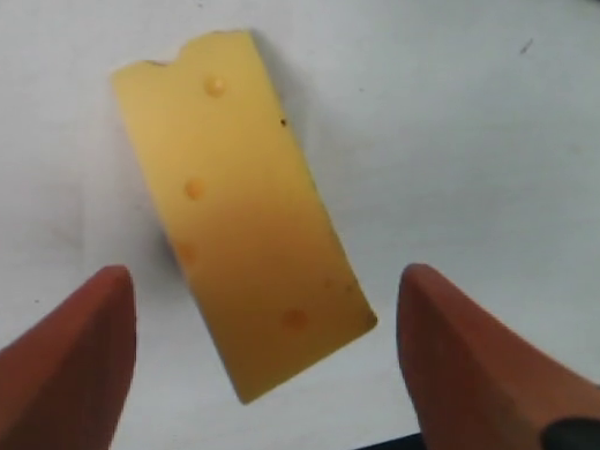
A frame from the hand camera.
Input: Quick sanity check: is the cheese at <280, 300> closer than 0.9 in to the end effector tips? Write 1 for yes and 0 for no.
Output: 1
